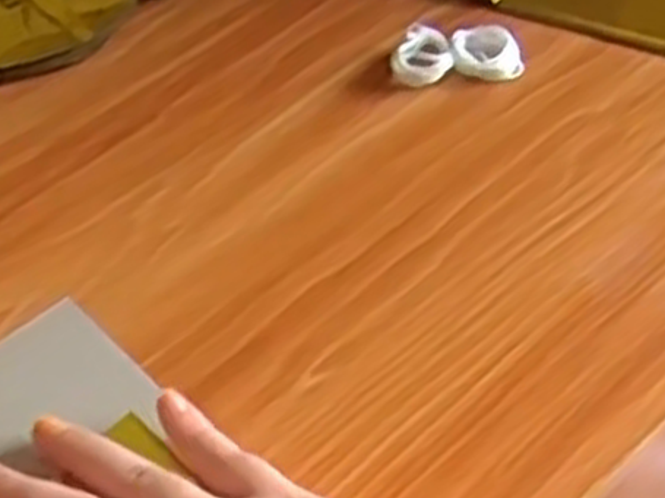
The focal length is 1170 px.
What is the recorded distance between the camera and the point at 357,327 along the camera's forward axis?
44.1 cm

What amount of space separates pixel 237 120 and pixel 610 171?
15.9cm

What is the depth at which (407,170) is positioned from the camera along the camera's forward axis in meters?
0.493

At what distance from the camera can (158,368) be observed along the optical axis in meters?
0.420

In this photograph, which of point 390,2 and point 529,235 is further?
point 390,2

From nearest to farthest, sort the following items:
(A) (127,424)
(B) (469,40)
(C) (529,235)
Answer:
(A) (127,424) → (C) (529,235) → (B) (469,40)

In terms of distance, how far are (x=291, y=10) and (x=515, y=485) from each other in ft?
0.828

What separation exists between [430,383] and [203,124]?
0.154 metres

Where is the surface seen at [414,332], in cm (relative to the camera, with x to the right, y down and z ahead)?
(3.1, 3.2, 44.2)

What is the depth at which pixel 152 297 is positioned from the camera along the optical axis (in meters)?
0.440

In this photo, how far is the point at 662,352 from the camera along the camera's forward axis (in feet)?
1.434

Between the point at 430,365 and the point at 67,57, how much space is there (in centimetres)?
21.3

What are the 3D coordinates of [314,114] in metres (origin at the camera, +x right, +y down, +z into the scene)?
(-0.008, -0.058, 0.509)

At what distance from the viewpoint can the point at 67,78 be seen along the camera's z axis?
509mm

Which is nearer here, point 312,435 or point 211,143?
point 312,435

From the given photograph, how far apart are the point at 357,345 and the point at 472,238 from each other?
7.2 cm

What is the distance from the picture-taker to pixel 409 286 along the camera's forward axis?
1.491 feet

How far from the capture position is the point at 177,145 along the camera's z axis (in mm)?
492

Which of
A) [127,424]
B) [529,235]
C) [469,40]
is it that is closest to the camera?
[127,424]

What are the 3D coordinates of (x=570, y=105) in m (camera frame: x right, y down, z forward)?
(0.105, -0.063, 0.519)

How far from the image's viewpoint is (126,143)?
1.612 feet

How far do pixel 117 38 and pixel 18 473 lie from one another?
0.221m

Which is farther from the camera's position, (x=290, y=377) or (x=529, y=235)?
(x=529, y=235)
